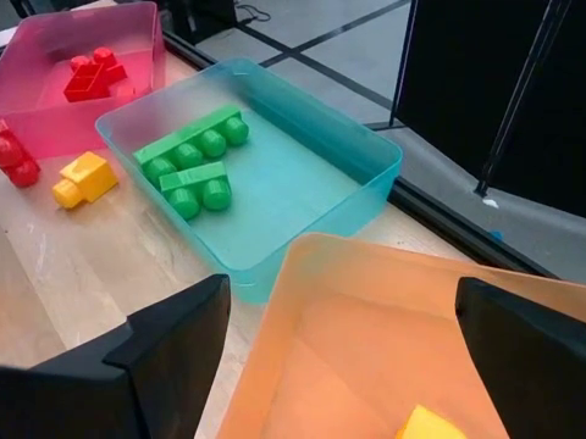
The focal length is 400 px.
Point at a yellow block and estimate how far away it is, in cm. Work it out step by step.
Pixel: (87, 181)
Edge pixels: (56, 200), (108, 164)
Size in pixels = sqrt((108 - 56)^2 + (200 - 164)^2) = 63 px
True size ≈ 6.0 cm
Depth = focal length * true size / size in pixels = 400 * 6.0 / 63 = 38.1 cm
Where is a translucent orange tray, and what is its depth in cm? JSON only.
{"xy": [359, 355], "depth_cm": 29.7}
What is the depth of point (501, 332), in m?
0.085
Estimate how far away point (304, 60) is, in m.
2.236
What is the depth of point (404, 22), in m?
2.504
